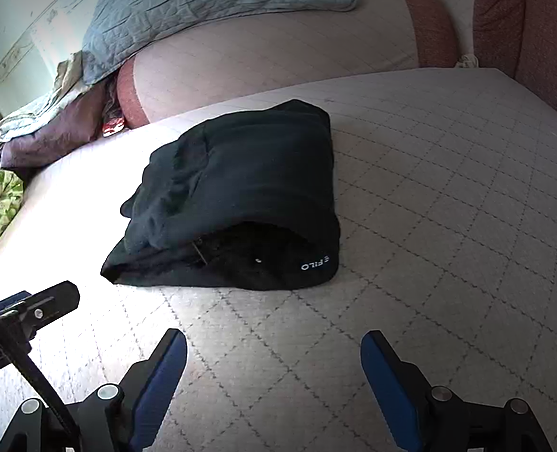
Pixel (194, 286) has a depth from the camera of 19.5 cm.
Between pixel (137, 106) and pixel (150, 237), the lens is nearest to pixel (150, 237).
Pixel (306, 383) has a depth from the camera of 12.9 cm.
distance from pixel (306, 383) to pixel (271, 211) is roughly 8.9 cm
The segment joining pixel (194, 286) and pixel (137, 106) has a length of 58.4 cm.
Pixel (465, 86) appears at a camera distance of 36.0 cm.
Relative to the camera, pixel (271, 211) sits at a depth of 15.3 cm.
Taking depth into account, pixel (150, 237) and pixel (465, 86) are 47.9 cm apart.
